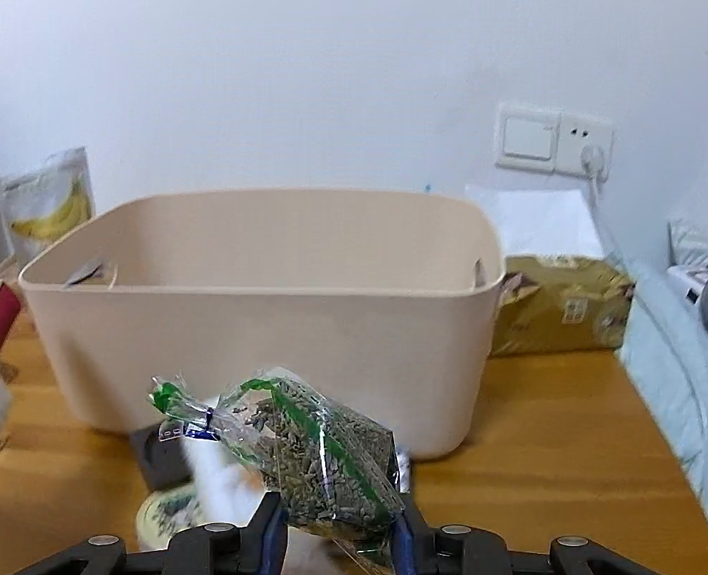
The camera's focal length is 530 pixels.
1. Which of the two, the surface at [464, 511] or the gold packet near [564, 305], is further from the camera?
gold packet near [564, 305]
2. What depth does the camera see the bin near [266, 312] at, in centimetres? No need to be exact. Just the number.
25
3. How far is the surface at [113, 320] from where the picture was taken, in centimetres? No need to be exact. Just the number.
27
